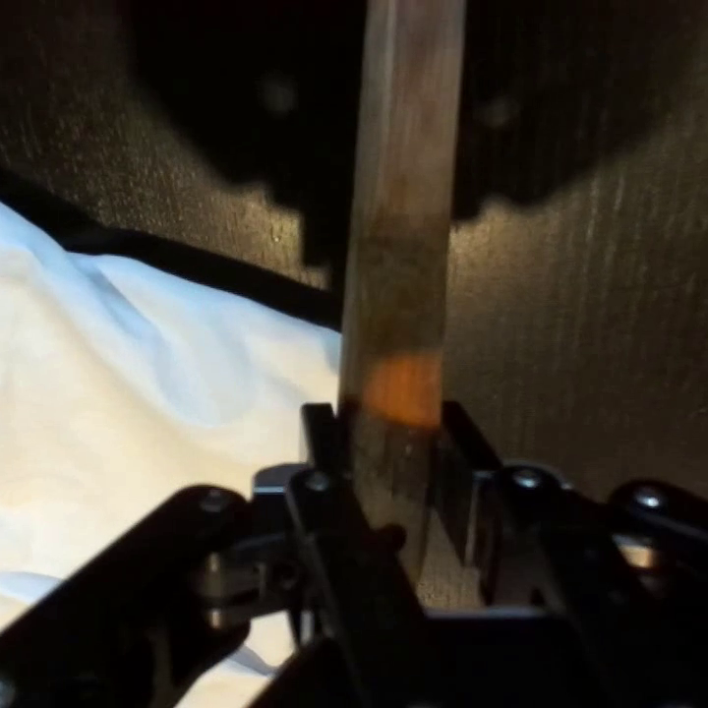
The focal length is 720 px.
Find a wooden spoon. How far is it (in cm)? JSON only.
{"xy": [404, 178], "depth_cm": 14.7}
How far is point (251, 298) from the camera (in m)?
0.229
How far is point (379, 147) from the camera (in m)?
0.146
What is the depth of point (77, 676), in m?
0.084
